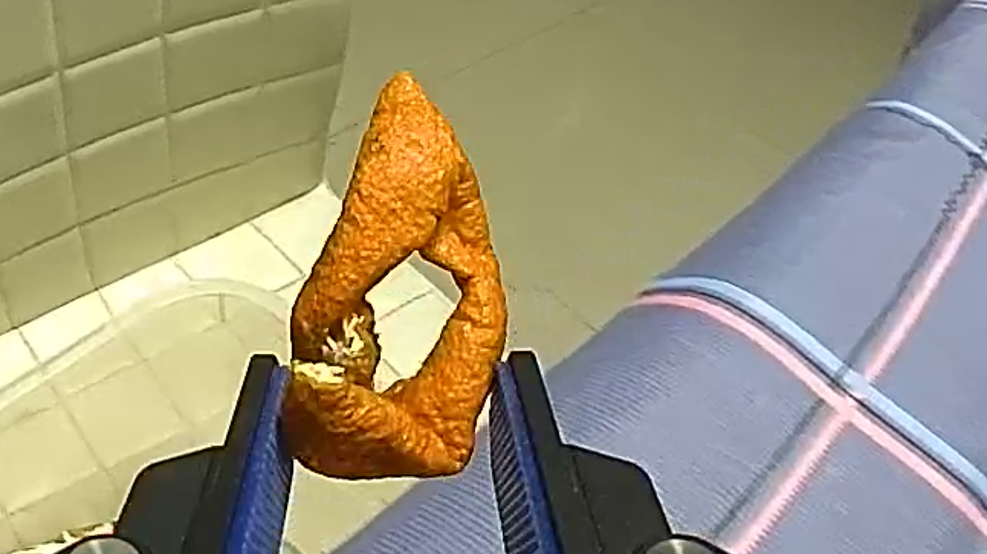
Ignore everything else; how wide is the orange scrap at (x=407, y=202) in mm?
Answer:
approx. 25 mm
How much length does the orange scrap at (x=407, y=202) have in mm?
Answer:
approx. 46 mm
